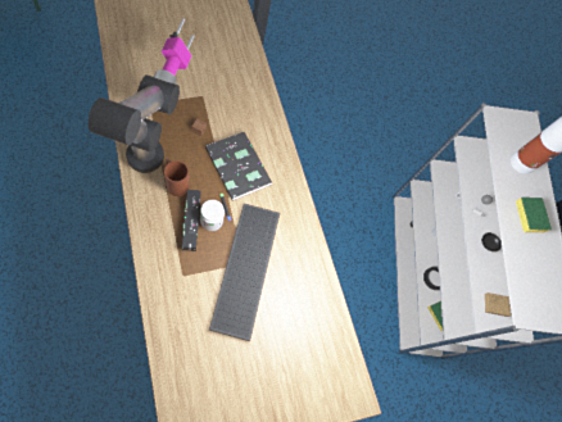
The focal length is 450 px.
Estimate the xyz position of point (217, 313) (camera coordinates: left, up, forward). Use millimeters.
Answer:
(196, -313, 1354)

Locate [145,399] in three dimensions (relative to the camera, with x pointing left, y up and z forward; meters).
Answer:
(0.598, -0.831, 1.928)

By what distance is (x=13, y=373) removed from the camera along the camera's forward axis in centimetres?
186.8

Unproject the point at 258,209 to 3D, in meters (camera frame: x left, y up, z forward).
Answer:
(0.078, 0.005, 1.507)

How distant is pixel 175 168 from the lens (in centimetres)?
145.9

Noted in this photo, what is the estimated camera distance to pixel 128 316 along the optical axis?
204.5cm

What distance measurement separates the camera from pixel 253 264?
1.43m

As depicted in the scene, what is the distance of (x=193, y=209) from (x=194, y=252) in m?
0.14

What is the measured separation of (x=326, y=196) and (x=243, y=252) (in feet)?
3.61

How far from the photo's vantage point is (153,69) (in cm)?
167.2

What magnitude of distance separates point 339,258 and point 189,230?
1110 millimetres

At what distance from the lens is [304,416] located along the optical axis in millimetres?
1307

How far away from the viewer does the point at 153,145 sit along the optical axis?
1385 mm

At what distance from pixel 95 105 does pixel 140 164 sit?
387 millimetres

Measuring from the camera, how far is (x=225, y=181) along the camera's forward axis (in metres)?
1.52

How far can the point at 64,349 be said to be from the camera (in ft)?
6.37
